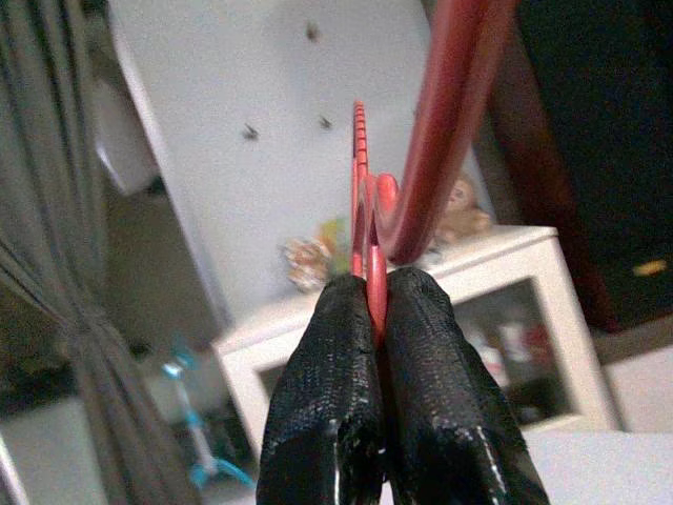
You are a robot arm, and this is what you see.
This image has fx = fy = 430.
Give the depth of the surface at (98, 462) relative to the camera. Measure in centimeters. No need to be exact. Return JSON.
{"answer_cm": 111}
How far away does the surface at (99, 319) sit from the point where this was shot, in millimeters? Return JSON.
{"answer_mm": 1193}
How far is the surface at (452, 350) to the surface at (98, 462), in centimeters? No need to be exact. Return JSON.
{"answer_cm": 135}
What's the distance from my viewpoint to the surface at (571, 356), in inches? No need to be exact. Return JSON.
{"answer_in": 33}
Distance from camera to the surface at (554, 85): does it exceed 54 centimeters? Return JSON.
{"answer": true}
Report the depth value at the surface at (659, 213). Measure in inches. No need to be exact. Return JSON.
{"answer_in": 33}
